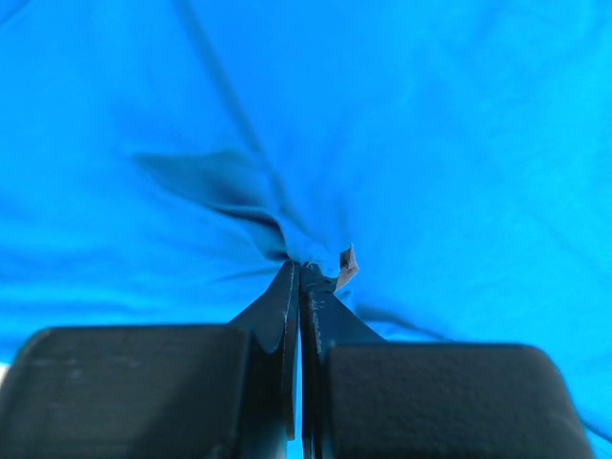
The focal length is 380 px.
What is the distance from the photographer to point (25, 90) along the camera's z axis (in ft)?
0.456

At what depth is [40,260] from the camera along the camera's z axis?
0.159 meters

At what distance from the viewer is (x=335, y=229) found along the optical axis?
0.177m

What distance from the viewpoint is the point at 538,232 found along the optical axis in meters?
0.194

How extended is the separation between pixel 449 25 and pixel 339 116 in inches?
2.27

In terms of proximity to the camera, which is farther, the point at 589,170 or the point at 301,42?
the point at 589,170

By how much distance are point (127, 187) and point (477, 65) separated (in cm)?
15.7

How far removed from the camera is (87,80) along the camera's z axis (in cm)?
14.0

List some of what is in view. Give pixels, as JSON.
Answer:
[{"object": "teal cloth", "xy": [304, 258]}]

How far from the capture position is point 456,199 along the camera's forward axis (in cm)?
18.1

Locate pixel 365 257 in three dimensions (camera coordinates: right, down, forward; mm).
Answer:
(29, 14, 185)

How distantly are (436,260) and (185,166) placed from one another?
0.129 m

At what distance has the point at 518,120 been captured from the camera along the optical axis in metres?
0.171

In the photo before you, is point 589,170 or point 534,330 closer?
point 589,170

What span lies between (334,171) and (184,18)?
0.274ft

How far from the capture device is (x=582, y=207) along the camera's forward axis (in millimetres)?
192

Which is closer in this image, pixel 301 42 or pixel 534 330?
pixel 301 42

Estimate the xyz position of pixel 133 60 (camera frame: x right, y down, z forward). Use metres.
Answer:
(-0.065, -0.063, 0.138)
